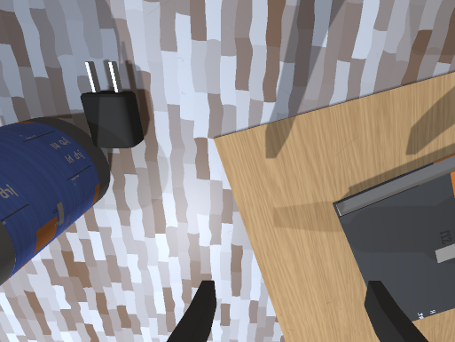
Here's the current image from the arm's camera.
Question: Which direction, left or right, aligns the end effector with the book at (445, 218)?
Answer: right

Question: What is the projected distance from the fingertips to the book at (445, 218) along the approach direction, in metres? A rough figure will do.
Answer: 0.06 metres

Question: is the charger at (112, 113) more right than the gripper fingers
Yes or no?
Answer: no

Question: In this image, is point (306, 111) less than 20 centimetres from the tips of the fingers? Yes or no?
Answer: yes

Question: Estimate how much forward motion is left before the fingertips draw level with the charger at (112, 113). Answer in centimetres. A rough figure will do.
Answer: 6 centimetres

